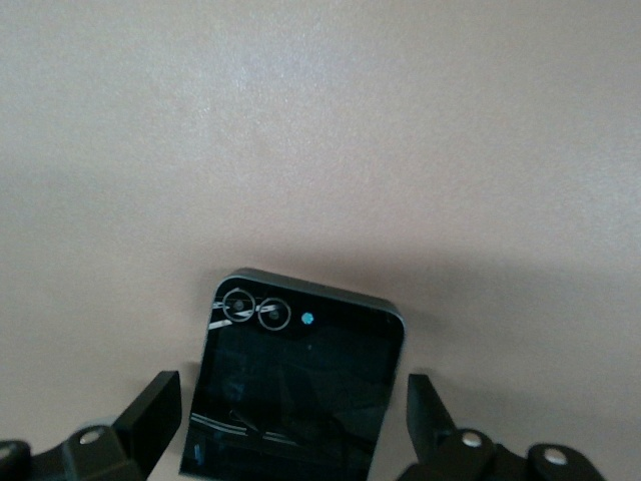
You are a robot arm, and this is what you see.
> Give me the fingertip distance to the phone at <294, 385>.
2.4 cm
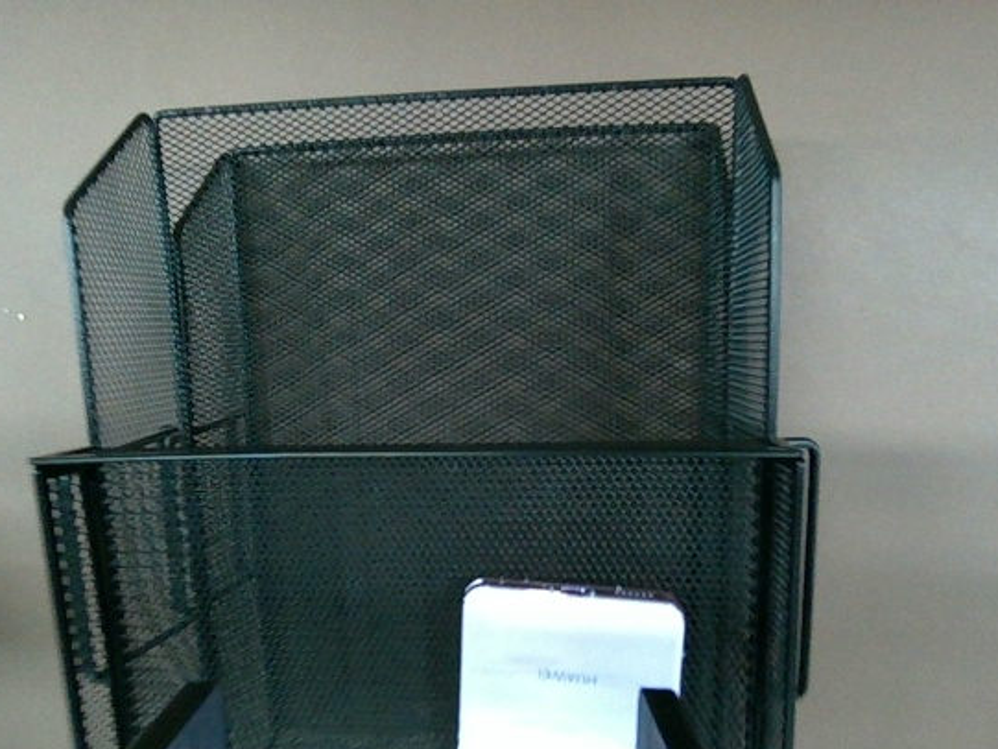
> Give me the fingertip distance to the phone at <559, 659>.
8.3 cm
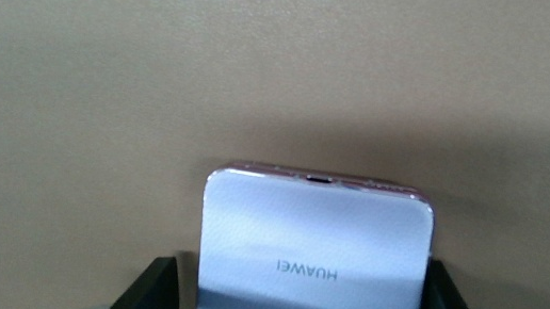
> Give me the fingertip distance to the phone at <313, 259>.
3.7 cm
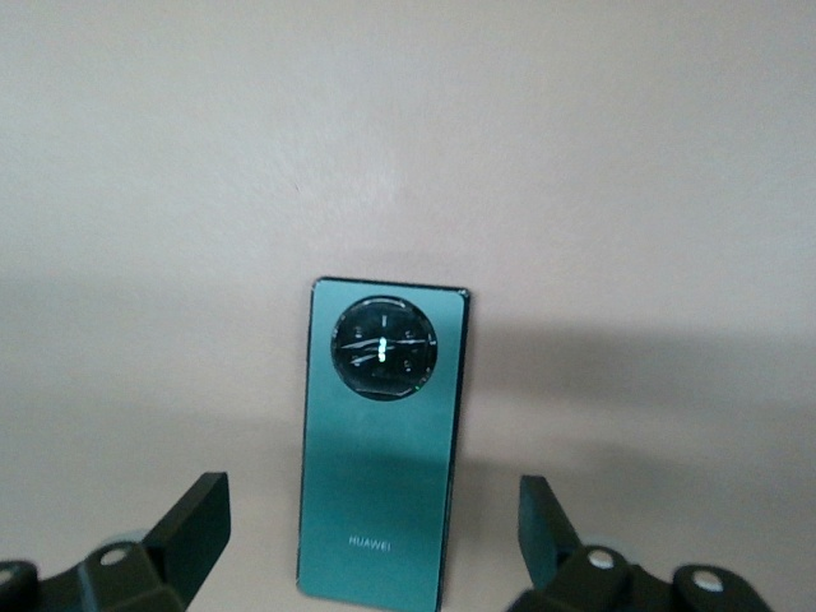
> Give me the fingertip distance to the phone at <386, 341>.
7.0 cm
